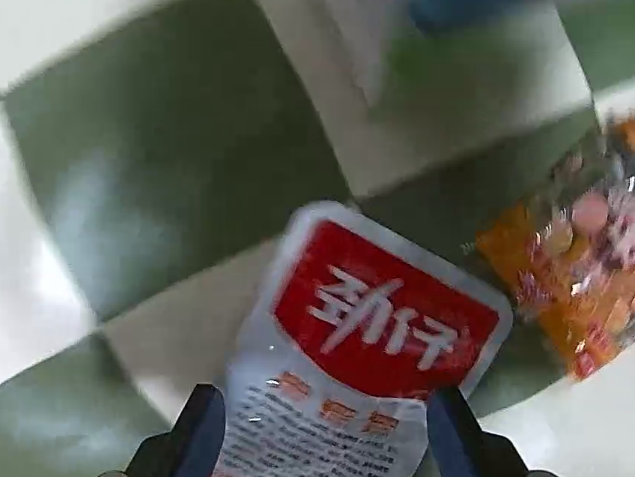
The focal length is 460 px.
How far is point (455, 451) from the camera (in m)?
0.092
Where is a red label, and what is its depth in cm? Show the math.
Pixel: (388, 330)
Opposite edges: (346, 384), (411, 265)
Size in pixels = sqrt((411 - 346)^2 + (384 - 265)^2) = 136 px
Actual size ≈ 3.6 cm
Distance = focal length * actual size / size in pixels = 460 * 3.6 / 136 = 12.2 cm
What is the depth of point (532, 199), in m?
0.115
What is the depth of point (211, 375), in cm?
12.0
